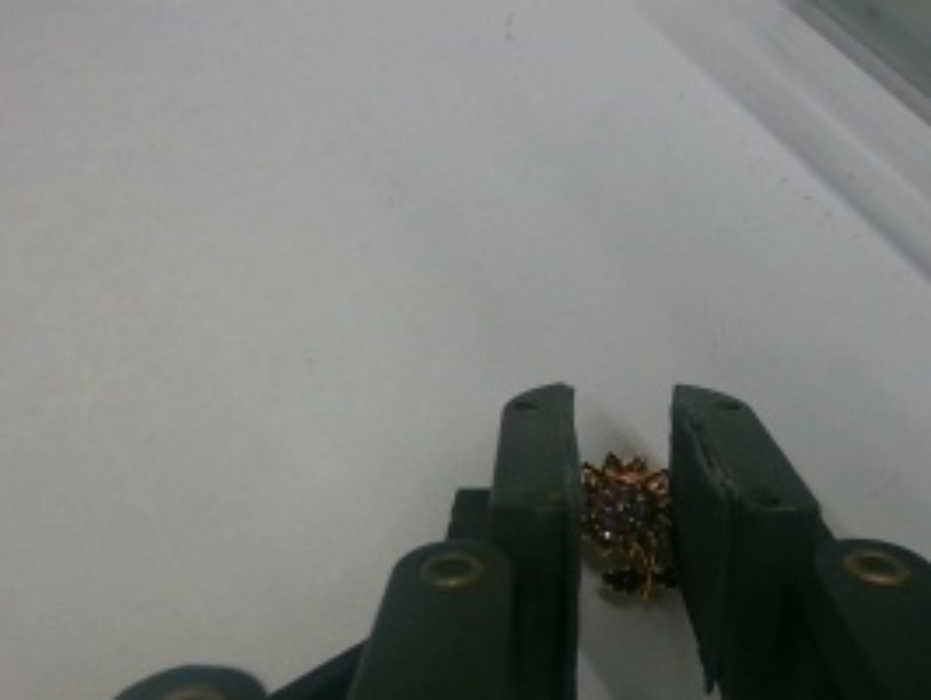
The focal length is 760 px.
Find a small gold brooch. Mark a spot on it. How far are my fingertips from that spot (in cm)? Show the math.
Where the fingertips would meet: at (615, 449), depth ~ 11.2 cm
Small gold brooch: at (624, 516), depth ~ 9.1 cm
Ahead = object depth - fingertip depth = 9.1 - 11.2 = -2.1 cm
Right of the fingertips ~ 0.0 cm
Down from the fingertips ~ 0.7 cm
Distance = sqrt(ahead**2 + right**2 + down**2) = sqrt((-2.1)**2 + 0.0**2 + 0.7**2) = 2.2 cm
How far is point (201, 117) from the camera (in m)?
0.145
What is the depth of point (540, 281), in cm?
12.8
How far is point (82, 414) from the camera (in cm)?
12.2
